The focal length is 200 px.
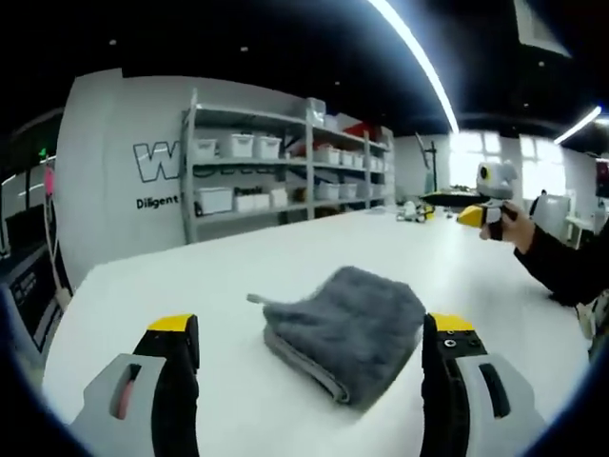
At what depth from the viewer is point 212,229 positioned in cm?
230.0

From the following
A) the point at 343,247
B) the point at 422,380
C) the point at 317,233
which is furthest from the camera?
the point at 317,233

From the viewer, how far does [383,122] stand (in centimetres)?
459.9

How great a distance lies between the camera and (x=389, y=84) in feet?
9.17

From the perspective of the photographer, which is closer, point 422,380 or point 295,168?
point 422,380

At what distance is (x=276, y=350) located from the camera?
0.22m

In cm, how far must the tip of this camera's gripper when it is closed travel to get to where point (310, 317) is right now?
9.8

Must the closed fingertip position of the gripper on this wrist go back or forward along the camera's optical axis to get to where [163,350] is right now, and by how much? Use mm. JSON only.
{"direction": "back", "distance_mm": 63}

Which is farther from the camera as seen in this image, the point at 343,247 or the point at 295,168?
the point at 295,168

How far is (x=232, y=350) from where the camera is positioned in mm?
213

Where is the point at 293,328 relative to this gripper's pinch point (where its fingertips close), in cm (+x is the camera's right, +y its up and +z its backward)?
(-1.3, -5.6, -7.2)

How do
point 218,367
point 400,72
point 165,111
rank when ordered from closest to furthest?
1. point 218,367
2. point 165,111
3. point 400,72

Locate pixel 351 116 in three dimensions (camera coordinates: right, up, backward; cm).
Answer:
(101.2, 263.1, -418.8)

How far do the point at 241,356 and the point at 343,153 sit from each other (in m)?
3.21

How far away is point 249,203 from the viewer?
7.537ft

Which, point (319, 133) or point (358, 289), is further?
point (319, 133)

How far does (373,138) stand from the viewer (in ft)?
14.61

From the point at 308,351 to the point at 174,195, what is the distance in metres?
2.41

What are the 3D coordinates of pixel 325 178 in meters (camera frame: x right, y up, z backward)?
(0.324, 0.936, -3.722)

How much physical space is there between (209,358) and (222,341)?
0.04m

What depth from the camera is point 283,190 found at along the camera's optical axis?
263.4cm

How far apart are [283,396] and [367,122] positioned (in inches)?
212.53

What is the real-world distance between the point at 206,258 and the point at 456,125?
552.7cm

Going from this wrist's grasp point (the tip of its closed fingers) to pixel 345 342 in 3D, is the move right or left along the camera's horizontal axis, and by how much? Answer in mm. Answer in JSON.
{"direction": "right", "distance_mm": 39}

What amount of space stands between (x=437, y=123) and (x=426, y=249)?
5710 mm

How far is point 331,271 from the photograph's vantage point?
1.500 feet

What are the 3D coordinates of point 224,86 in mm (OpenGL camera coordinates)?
(-1179, 1983, -2134)
